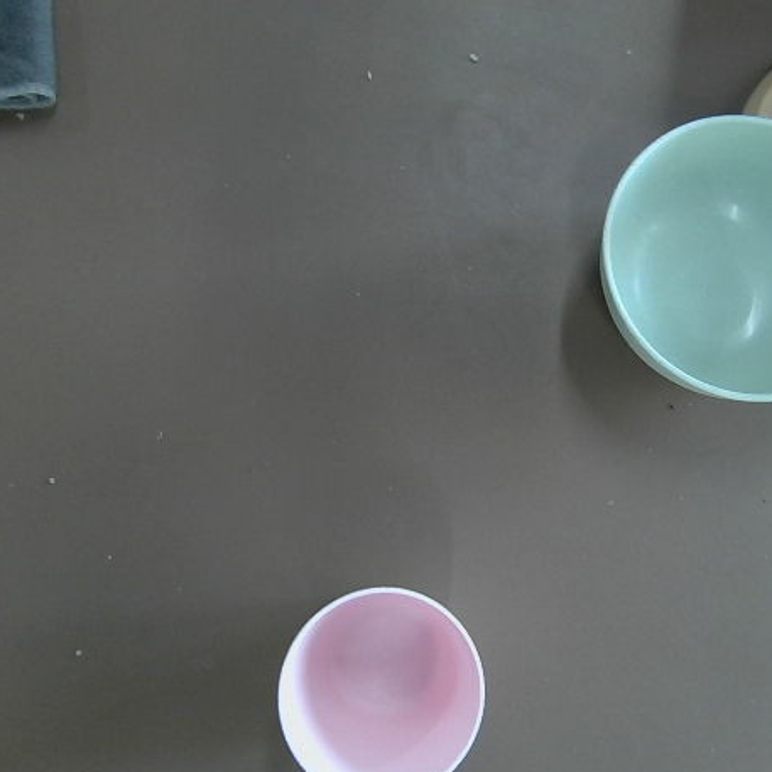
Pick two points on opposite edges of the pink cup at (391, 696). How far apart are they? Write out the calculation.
True size ~ 7.6 cm
Opposite edges: (277, 696), (483, 696)
Apparent size = 483 - 277 = 206 px
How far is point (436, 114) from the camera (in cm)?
41.4
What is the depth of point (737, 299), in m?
0.398
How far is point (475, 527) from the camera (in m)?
0.383
